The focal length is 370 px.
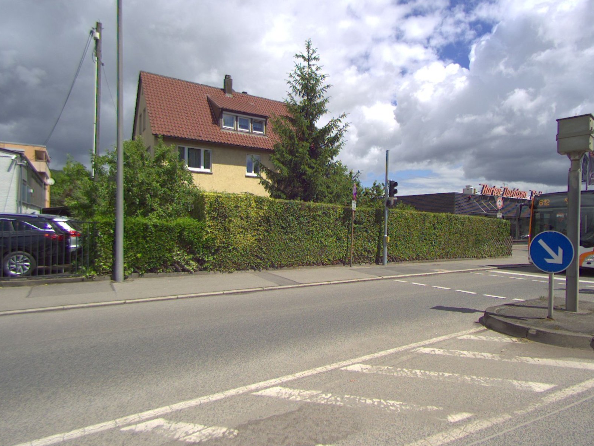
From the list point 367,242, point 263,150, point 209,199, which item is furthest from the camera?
point 263,150

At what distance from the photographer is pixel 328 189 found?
16.8 meters

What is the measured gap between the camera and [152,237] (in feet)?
31.4

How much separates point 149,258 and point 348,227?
22.2 ft

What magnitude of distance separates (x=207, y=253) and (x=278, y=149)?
21.6ft

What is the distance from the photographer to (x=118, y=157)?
9.00 metres

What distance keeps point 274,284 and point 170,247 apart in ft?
9.94

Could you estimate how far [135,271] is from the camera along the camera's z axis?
943 cm

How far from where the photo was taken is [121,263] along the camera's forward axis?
362 inches

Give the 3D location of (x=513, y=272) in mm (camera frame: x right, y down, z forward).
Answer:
(7285, 1615, 12073)

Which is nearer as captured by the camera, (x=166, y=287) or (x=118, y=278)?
(x=166, y=287)

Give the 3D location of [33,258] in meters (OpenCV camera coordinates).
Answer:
(-6.28, 0.82, 8.95)

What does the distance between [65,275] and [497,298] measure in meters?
9.62

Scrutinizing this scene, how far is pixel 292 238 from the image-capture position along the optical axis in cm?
1188

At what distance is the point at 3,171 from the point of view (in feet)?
80.2

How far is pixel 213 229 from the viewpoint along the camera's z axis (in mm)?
10475

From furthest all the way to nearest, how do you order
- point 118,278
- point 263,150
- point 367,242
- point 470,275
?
point 263,150, point 367,242, point 470,275, point 118,278

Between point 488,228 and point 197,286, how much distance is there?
15.6 metres

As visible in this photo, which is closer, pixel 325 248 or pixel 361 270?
pixel 361 270

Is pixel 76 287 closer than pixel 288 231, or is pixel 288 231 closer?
pixel 76 287

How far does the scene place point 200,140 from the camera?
75.6 ft

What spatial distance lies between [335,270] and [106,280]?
616cm

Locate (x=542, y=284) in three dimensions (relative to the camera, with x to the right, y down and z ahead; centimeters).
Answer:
(658, 158, 958)
